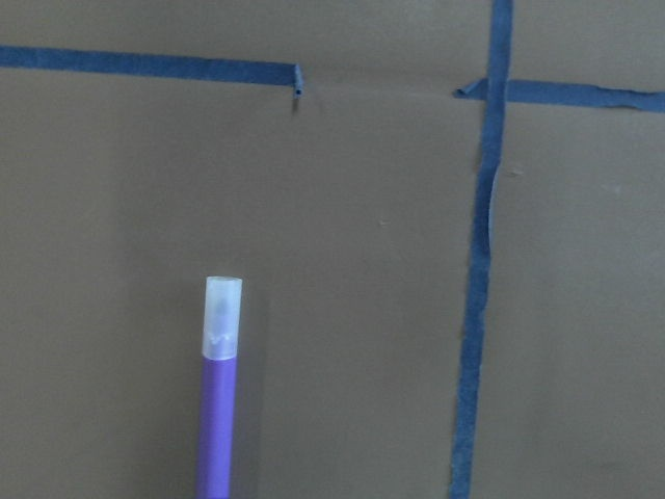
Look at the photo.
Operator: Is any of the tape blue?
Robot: Yes, the tape strips are blue.
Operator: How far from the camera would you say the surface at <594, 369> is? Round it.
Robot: 22cm
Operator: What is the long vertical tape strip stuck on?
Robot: It is stuck on a plain grey-brown surface.
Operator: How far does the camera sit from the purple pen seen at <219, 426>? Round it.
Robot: 22cm
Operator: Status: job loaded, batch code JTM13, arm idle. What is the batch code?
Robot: The batch code is JTM13.
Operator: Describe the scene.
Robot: A grey-brown surface is marked with strips of blue tape, one running vertically on the right and others running horizontally near the top. A purple, pen-like object with a pale, translucent end lies at the lower left, running off the bottom edge.
